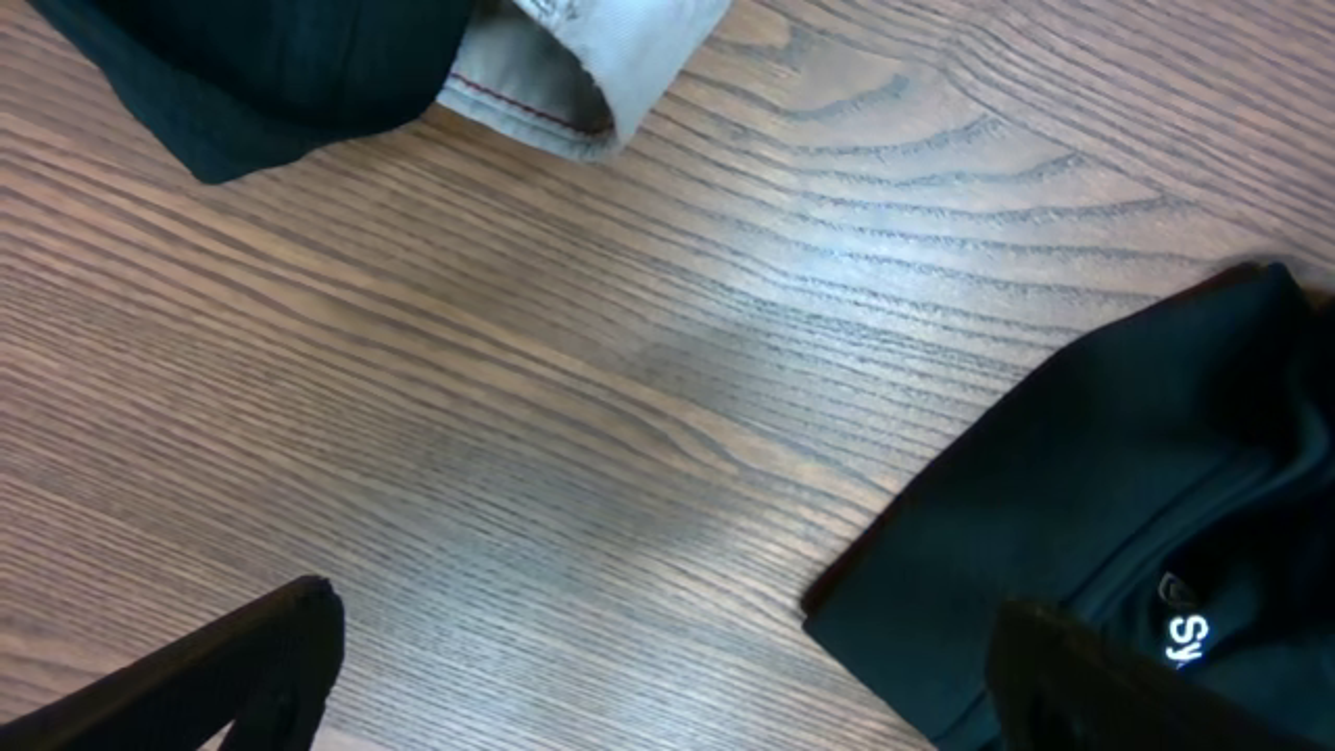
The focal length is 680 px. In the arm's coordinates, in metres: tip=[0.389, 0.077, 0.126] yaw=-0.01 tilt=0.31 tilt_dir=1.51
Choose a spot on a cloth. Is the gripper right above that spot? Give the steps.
Cloth: pixel (1123, 501)
Spot straight below the gripper: (660, 421)
Error right in the image ≈ 0.158 m
Error up in the image ≈ -0.025 m
Image right, in the arm's axes = (cos(yaw), sin(yaw)) = (cos(-0.01), sin(-0.01)) = (1.000, -0.010)
Image up, in the arm's axes = (-sin(yaw), cos(yaw)) = (0.010, 1.000)
Move = error right × image right + error up × image up = 0.158 × (1.000, -0.010) + (-0.025) × (0.010, 1.000) = (0.158, -0.027) m
Target = tip + move = (0.389, 0.077) + (0.158, -0.027) = (0.547, 0.050) m
Length of the move = √(0.158² + (-0.027)²) = 0.160 m
Lined up (within 0.02 m)? 0.160 ≥ 0.02, so no
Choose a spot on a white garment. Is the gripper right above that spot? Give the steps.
White garment: pixel (580, 42)
Spot straight below the gripper: (660, 421)
Error right in the image ≈ -0.015 m
Error up in the image ≈ 0.086 m
Image right, in the arm's axes = (cos(yaw), sin(yaw)) = (cos(-0.01), sin(-0.01)) = (1.000, -0.010)
Image up, in the arm's axes = (-sin(yaw), cos(yaw)) = (0.010, 1.000)
Move = error right × image right + error up × image up = -0.015 × (1.000, -0.010) + 0.086 × (0.010, 1.000) = (-0.014, 0.086) m
Target = tip + move = (0.389, 0.077) + (-0.014, 0.086) = (0.375, 0.163) m
Length of the move = √((-0.014)² + 0.086²) = 0.087 m
Lined up (within 0.02 m)? 0.087 ≥ 0.02, so no
